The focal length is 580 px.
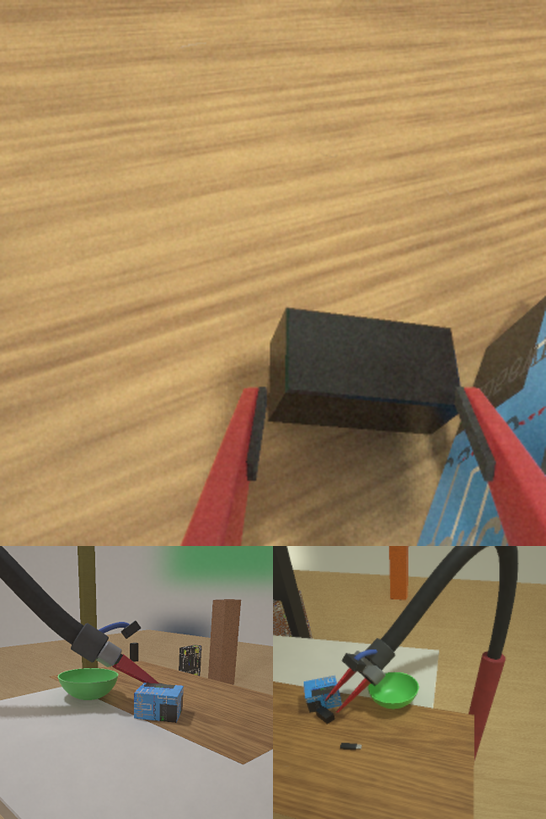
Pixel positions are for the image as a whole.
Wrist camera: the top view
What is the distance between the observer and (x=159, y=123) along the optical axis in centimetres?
22.2

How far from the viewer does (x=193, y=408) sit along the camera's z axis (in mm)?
164

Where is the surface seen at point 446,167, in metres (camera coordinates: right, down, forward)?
(0.074, -0.045, 0.244)

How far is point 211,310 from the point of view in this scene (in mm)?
183

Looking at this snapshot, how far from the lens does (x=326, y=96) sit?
25.3 centimetres

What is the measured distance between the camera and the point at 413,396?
0.507 ft

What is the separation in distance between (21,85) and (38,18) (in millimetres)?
40

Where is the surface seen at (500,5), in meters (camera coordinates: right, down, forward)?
(0.134, -0.157, 0.334)

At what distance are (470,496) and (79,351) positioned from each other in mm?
110

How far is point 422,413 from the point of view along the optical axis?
6.26 inches

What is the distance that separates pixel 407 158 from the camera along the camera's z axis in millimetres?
242

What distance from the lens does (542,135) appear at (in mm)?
272
